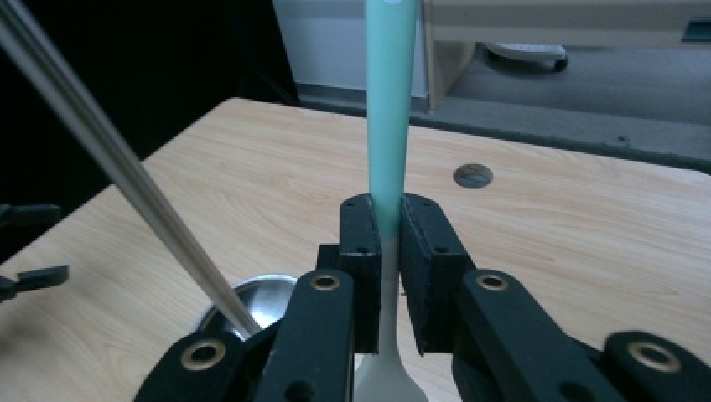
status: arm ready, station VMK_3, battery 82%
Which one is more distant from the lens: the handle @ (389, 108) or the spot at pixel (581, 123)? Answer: spot at pixel (581, 123)
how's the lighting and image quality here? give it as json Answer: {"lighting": "indoor, fairly even on the table, very dark at upper left", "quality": "a bit soft and low resolution"}
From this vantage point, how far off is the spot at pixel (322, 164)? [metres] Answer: 0.545
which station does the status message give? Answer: station VMK_3
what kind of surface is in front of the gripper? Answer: it's a light wood-grain table top with a round hole in it.
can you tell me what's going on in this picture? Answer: a black gripper is holding a utensil with a teal and pale handle upright over a table, with a shiny metal bowl and a metal rod off to the left.
